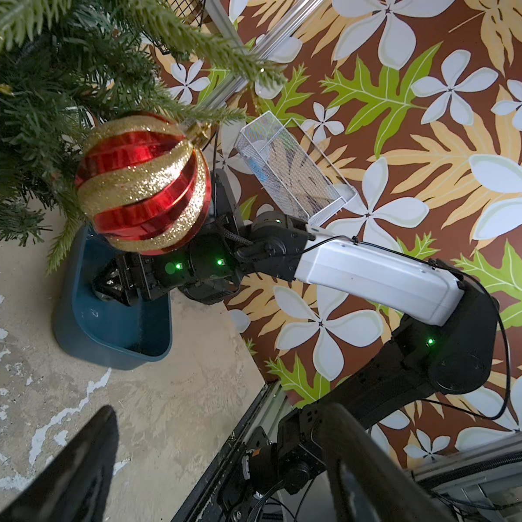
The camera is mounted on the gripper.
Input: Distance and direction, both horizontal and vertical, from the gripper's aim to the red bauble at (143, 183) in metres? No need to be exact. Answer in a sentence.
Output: The end effector points straight at the red bauble at (143, 183) after shifting 0.04m to the left and 0.05m up.
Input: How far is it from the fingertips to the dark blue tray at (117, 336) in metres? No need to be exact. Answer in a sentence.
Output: The distance separating the dark blue tray at (117, 336) from the fingertips is 0.40m.
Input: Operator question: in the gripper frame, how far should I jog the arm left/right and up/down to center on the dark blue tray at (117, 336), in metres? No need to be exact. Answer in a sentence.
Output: In the gripper's frame, pointing the fingers straight at the dark blue tray at (117, 336) calls for a shift of 0.16m to the left and 0.22m down.
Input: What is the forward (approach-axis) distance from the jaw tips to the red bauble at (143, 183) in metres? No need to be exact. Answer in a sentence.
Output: The gripper's remaining advance to be level with the red bauble at (143, 183) is 0.08m.
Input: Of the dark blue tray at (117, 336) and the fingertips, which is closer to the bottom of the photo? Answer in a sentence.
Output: The fingertips are closer to the bottom edge than the dark blue tray at (117, 336).
